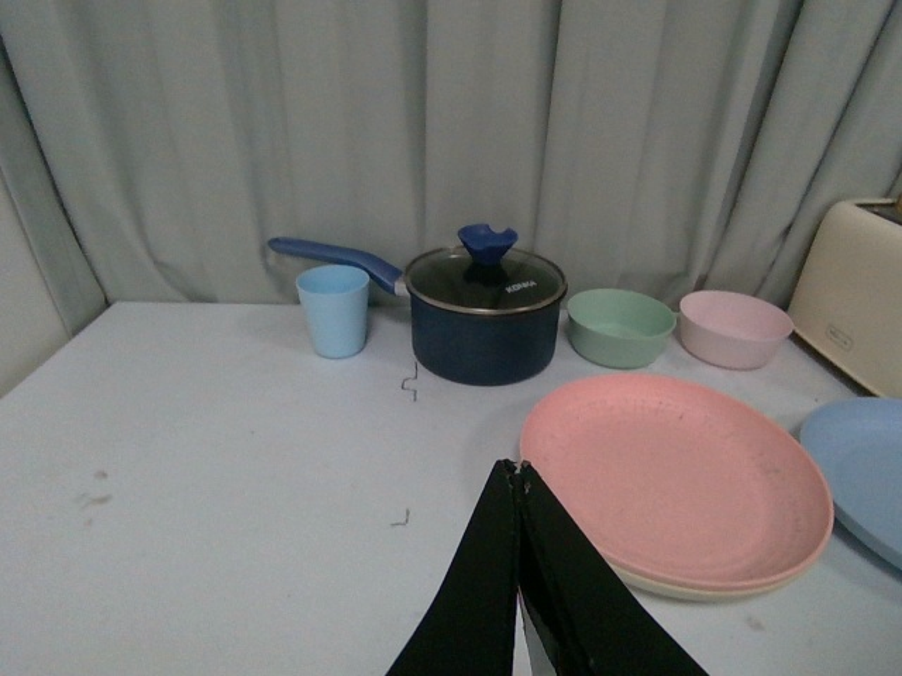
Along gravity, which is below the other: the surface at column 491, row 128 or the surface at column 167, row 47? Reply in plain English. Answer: It's the surface at column 491, row 128.
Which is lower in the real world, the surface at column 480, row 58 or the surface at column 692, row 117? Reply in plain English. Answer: The surface at column 692, row 117 is lower.
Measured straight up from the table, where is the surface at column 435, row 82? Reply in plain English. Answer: It's 26.8 cm up.
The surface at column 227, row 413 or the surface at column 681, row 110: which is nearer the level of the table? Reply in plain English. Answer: It's the surface at column 227, row 413.
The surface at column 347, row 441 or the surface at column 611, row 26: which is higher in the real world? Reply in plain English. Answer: It's the surface at column 611, row 26.
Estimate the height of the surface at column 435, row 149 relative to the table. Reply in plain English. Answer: It's 20.3 cm up.
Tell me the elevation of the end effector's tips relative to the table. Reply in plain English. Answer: The tips are 25.8 cm up.
